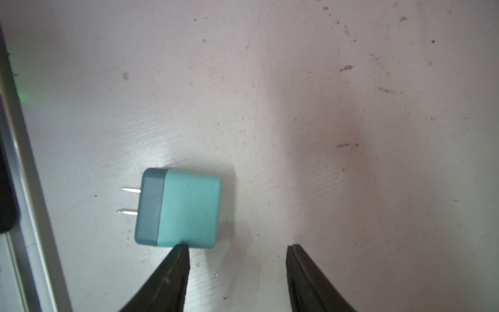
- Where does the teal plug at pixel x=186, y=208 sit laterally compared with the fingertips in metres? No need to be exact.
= 0.03 to the left
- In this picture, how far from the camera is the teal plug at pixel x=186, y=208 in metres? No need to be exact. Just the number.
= 0.10
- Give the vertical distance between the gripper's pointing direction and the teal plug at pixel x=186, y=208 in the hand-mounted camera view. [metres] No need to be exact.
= 0.02 up
